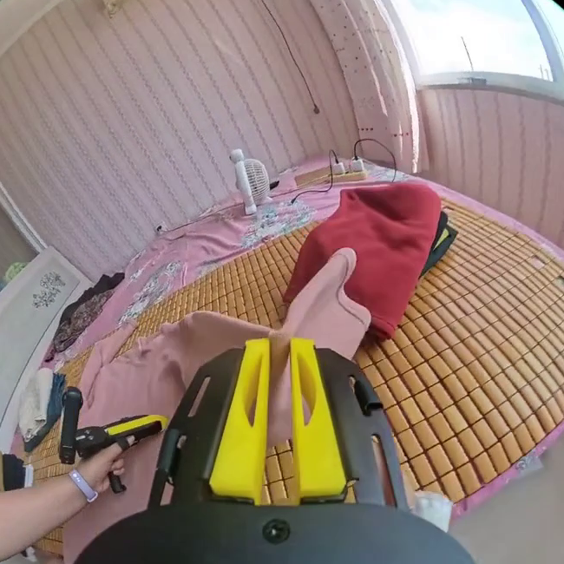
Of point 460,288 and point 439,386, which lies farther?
point 460,288

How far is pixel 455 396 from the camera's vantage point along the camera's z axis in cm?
25.5

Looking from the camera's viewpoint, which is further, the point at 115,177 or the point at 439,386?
the point at 115,177

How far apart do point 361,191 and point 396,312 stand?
0.303 metres

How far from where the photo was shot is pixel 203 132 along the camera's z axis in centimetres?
152.3

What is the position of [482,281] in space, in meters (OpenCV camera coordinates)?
(0.382, -0.023, 0.383)

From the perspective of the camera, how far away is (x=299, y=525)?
34 millimetres

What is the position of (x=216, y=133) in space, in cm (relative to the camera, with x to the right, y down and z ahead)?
(-43.7, -105.5, 154.8)

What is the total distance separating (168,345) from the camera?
0.569 m

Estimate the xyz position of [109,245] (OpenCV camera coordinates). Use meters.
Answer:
(-1.380, -0.368, 1.718)

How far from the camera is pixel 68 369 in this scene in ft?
2.603

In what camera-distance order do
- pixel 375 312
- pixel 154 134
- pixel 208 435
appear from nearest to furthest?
pixel 208 435 < pixel 375 312 < pixel 154 134

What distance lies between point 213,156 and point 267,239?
1.156 m

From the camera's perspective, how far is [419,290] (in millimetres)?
425

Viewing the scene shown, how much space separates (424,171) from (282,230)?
109.5 centimetres

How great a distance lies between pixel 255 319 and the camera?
1.774ft

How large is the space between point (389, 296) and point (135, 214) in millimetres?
1920

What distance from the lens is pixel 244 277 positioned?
71.4cm

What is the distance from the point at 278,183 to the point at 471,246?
114.4 centimetres

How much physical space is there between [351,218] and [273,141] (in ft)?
4.873

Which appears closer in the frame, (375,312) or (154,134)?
(375,312)

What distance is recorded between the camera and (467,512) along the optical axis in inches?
6.10

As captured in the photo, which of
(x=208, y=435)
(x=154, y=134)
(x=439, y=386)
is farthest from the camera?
(x=154, y=134)
